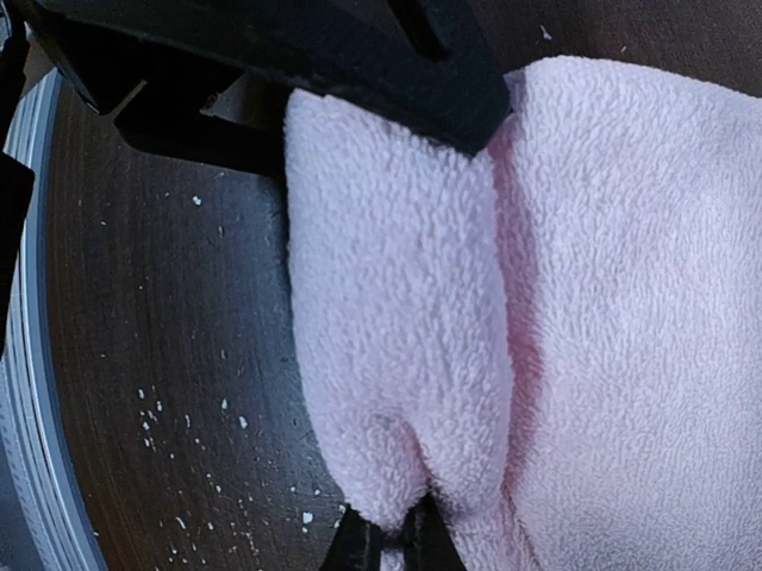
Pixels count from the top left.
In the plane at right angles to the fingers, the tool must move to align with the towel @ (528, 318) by 3.2cm right and 4.2cm up.
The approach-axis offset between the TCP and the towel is 1.8cm.
